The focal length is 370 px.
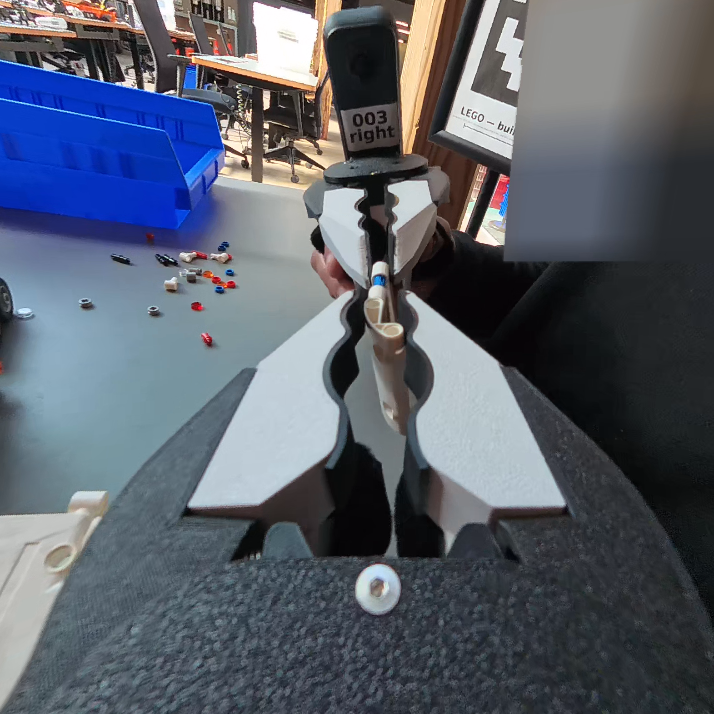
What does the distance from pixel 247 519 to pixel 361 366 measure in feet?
0.745

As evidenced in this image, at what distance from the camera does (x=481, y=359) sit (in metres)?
0.097

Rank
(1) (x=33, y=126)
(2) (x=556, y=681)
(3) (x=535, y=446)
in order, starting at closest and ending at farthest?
1. (2) (x=556, y=681)
2. (3) (x=535, y=446)
3. (1) (x=33, y=126)

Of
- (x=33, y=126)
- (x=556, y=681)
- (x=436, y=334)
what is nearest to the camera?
(x=556, y=681)

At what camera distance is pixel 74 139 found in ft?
1.135

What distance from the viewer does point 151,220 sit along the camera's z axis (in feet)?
1.341

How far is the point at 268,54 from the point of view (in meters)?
3.241

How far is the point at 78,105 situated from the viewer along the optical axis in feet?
1.595

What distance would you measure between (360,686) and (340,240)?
0.164 meters

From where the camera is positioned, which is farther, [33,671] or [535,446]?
[535,446]

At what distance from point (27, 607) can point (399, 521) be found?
0.144 metres

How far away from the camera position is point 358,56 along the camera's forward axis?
211 mm

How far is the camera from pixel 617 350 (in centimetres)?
24.0

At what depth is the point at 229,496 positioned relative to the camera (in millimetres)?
69

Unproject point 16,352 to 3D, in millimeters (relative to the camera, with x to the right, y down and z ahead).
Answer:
(-213, -5, 250)

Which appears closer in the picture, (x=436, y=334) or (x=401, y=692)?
(x=401, y=692)

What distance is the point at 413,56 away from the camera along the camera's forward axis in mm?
683

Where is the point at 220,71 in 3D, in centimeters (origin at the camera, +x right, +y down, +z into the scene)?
(-85.1, -181.6, 228.3)

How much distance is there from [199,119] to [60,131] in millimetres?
214

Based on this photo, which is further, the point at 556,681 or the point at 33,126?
the point at 33,126

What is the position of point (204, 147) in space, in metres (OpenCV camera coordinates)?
(-0.216, -0.304, 0.529)

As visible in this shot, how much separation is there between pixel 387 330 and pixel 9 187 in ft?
1.496

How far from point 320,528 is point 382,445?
6.5 cm
